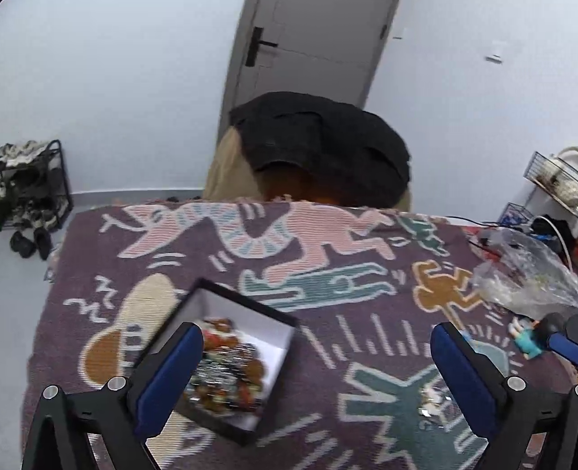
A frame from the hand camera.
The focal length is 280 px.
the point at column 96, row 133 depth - 125.9 cm
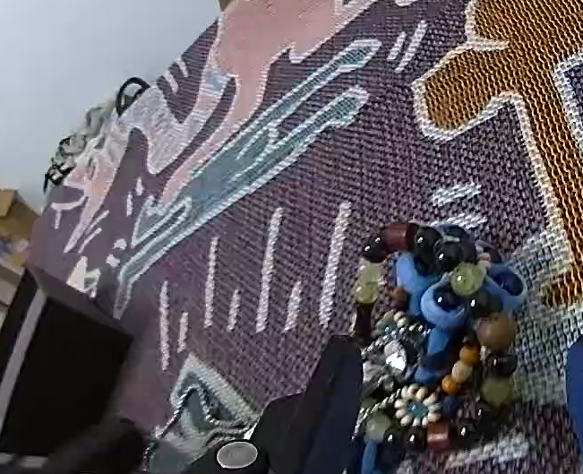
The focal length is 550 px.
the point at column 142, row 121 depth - 48.2 cm
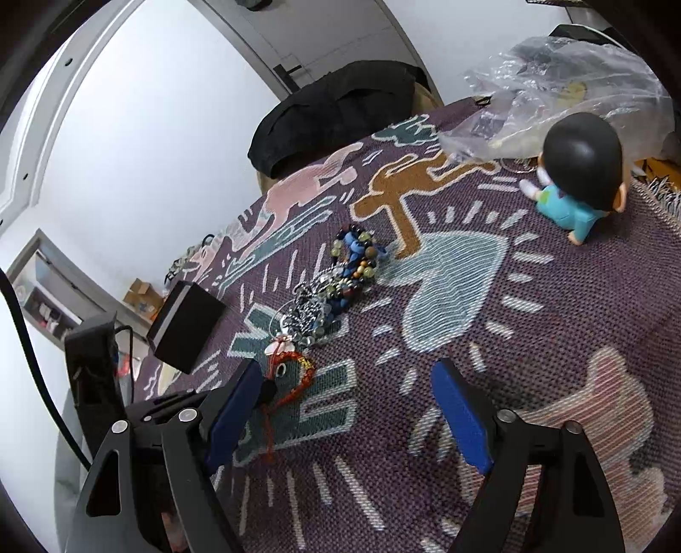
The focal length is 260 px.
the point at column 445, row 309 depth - 16.7 cm
